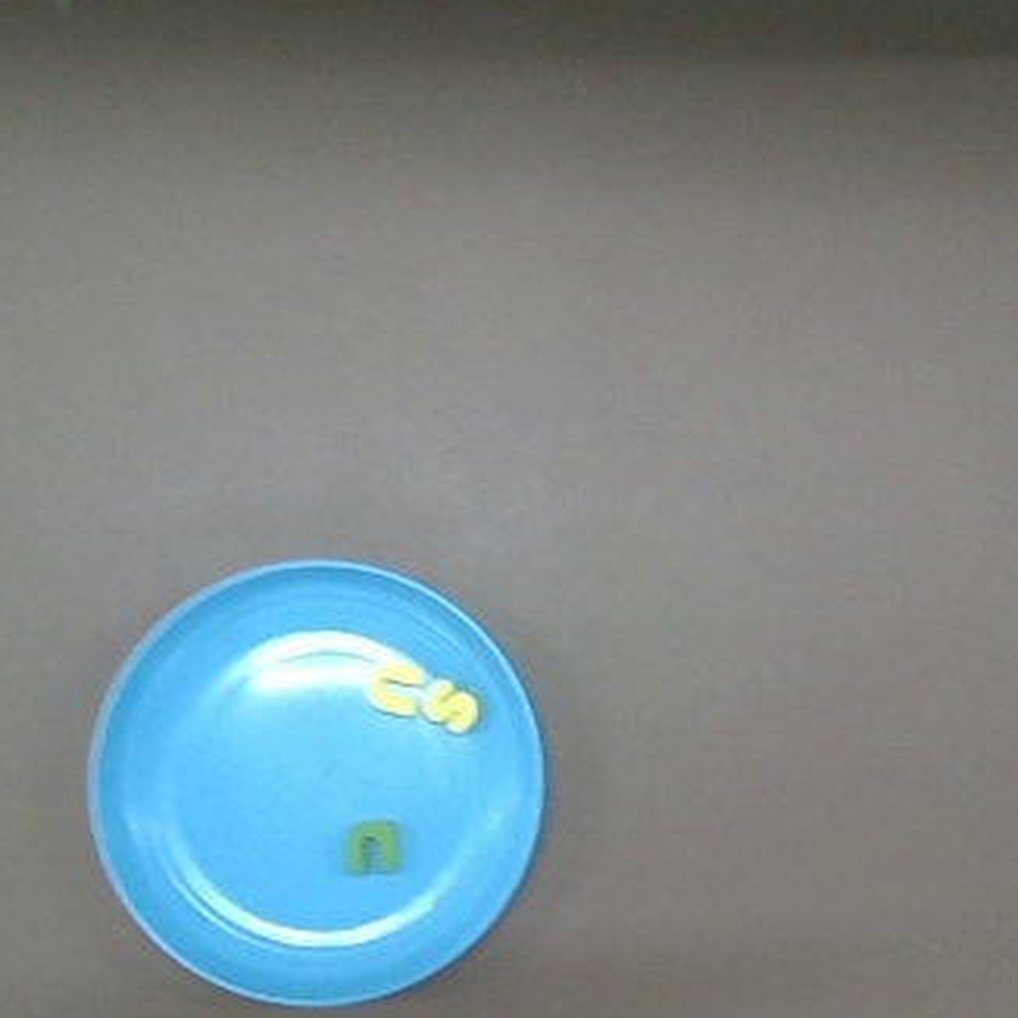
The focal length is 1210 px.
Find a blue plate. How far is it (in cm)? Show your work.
Location: (316, 751)
Endpoints: (92, 783), (541, 783)
Size in pixels = 541 − 92 = 449 px
Real size ≈ 19.7 cm
Depth = focal length × real size / size in pixels = 1210 × 19.7 / 449 = 53.1 cm
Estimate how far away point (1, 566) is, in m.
0.551
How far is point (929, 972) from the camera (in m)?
0.586
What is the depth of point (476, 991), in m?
0.564
